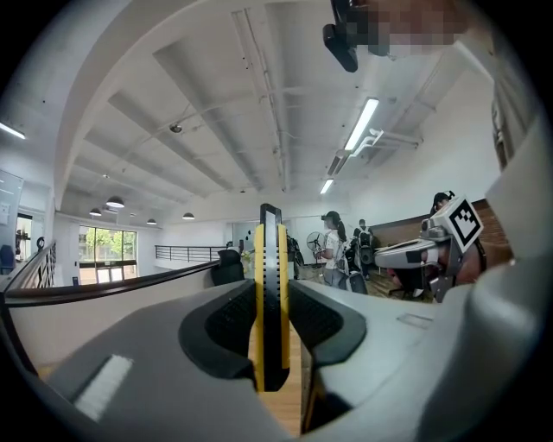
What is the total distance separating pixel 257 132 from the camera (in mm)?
2753

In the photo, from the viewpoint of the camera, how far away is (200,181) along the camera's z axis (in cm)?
502.8

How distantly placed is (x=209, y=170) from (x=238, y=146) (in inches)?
73.11

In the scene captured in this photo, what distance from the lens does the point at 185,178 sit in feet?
14.934

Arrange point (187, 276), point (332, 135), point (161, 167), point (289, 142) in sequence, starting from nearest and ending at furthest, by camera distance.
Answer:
point (187, 276), point (332, 135), point (289, 142), point (161, 167)

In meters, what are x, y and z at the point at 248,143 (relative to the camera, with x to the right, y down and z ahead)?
(-0.686, -2.031, 3.148)

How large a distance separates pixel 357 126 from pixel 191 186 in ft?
20.436

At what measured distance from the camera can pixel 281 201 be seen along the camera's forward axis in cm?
601.5

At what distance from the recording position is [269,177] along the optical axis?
512.2 cm

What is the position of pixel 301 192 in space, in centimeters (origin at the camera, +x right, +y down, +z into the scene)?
(130.0, -127.1, 597.5)

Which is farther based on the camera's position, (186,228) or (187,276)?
(186,228)

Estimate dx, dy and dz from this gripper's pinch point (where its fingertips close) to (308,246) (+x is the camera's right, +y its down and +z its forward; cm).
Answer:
(147.1, 108.5, 530.0)

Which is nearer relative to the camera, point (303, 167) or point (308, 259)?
point (303, 167)

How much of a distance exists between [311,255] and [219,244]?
4335 millimetres

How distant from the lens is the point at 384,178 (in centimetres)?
317.4

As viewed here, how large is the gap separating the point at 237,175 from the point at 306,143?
3.003 m

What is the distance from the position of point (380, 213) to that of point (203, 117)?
17.605 feet

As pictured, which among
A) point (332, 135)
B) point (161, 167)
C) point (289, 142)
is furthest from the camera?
point (161, 167)

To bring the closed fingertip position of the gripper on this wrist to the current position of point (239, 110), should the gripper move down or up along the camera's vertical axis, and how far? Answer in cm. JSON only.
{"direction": "up", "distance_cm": 223.9}

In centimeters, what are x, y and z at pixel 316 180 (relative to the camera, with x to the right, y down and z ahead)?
(177.5, -164.2, 519.5)

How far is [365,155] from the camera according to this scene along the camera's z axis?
8.026 feet

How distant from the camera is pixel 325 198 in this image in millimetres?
5841

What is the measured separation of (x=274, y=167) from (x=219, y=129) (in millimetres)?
2320

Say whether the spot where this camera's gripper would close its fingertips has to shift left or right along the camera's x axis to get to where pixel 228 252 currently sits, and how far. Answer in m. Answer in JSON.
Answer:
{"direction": "left", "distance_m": 0.508}

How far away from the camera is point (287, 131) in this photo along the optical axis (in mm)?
2524

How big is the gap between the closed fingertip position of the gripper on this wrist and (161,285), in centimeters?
95.6

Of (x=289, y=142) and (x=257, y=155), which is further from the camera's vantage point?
(x=257, y=155)
